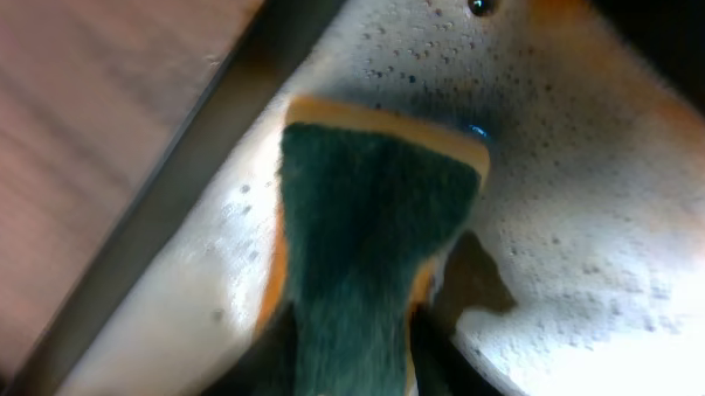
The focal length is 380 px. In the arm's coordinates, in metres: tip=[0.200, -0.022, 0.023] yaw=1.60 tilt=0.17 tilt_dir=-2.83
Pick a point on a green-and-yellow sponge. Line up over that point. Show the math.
Green-and-yellow sponge: at (368, 244)
Where the gripper would land: (350, 311)
Offset right in the image ≈ 0.005 m
Offset up in the image ≈ 0.018 m
Image right, in the arm's axes = (cos(yaw), sin(yaw)) = (cos(1.60), sin(1.60)) = (-0.029, 1.000)
Image up, in the arm's axes = (-sin(yaw), cos(yaw)) = (-1.000, -0.029)
Move = offset right * image right + offset up * image up = 0.005 * (-0.029, 1.000) + 0.018 * (-1.000, -0.029) = (-0.018, 0.004) m
New position = tip + move = (0.200, -0.022) + (-0.018, 0.004) = (0.182, -0.018) m
Distance to move = sqrt((-0.018)^2 + 0.004^2) = 0.018 m
Lined up before moving (within 0.02 m)? 0.018 < 0.02, so yes
